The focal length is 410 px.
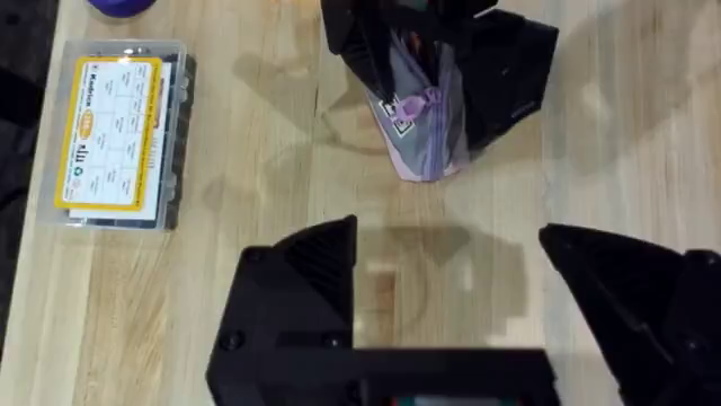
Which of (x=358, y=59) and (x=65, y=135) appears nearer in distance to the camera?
(x=358, y=59)

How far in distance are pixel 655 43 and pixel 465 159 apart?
8.67 inches

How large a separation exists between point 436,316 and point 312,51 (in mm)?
301

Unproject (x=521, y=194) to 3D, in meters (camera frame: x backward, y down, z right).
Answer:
(-0.395, -0.013, 0.158)

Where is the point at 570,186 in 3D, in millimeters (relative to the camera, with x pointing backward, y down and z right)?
(-391, -20, 203)

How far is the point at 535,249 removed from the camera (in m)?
0.39

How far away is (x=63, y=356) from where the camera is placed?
16.47 inches

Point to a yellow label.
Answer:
(113, 135)

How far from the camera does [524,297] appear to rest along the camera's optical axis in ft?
1.25

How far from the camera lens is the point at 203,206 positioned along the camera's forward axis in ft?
1.40

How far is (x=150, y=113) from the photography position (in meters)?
0.41

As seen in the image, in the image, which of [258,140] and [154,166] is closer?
[154,166]

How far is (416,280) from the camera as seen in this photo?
393mm

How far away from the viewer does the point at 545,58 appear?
24.9 cm

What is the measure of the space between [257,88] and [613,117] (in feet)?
1.18

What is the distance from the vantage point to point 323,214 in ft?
1.35

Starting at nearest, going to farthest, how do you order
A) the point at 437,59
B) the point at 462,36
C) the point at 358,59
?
the point at 462,36 < the point at 358,59 < the point at 437,59

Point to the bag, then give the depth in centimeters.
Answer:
(425, 135), 34.4 centimeters

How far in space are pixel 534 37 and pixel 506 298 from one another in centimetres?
23.5
